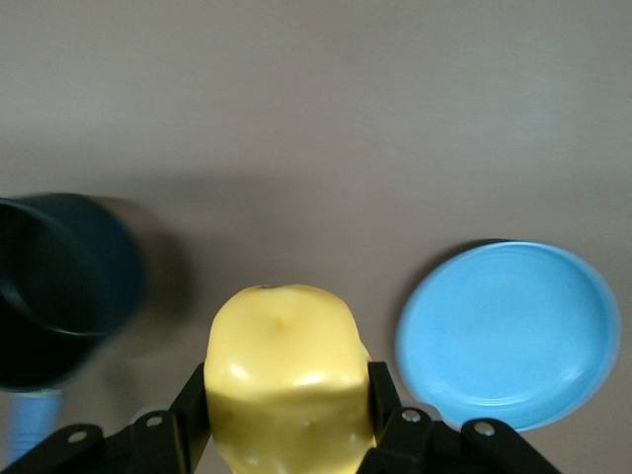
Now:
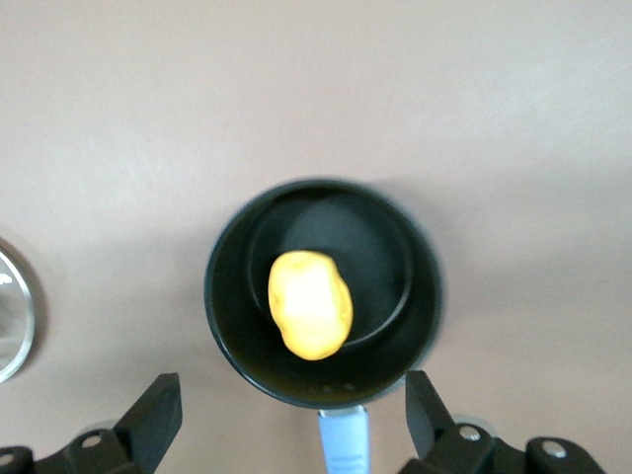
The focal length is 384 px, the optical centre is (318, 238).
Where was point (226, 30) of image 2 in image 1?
out of view
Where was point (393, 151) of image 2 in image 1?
[118, 173]
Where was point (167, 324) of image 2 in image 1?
out of view
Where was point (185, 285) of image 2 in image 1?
out of view
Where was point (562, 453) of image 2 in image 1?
on the gripper
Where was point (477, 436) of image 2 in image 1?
on the gripper
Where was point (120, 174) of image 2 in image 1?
out of view
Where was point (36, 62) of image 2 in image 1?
out of view
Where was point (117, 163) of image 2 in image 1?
out of view
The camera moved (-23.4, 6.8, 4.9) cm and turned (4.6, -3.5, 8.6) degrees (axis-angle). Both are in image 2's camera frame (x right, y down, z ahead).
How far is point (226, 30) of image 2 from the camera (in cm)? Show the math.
Match in image 1: out of view, so can't triangulate
Estimated depth ≈ 32.0 cm
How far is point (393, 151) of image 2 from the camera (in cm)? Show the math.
Match in image 1: (118, 173)
Lens distortion: small
With the camera's turn undone = (118, 173) rotated by (-4.6, 3.5, -8.6) degrees = (143, 233)
Disparity in x = 143 − 393 = -250 px
Pixels from centre = 143 − 318 = -175 px
Depth = (focal length × move right − pixels from centre × move ahead) / disparity = (384 × (-23.4) − (-175) × 4.9) / (-250) = (-8985.6 − (-857.5)) / (-250) = -8128.1 / (-250) = 32.5 cm
